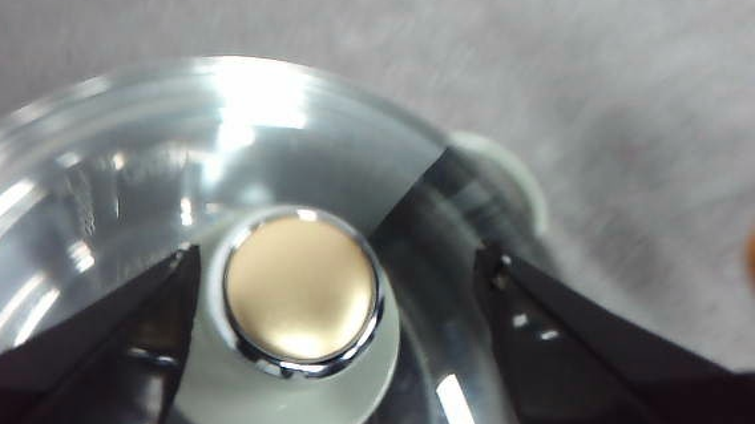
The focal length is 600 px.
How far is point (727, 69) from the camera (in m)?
0.602
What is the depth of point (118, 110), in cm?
24.2
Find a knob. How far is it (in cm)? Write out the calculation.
Location: (301, 289)
Opposite edges: (242, 240), (359, 338)
Apparent size = sqrt((359 - 242)^2 + (338 - 240)^2) = 153 px
True size ≈ 4.0 cm
Distance from the camera = focal length * true size / apparent size = 600 * 4.0 / 153 = 15.7 cm
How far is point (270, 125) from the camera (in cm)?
26.7
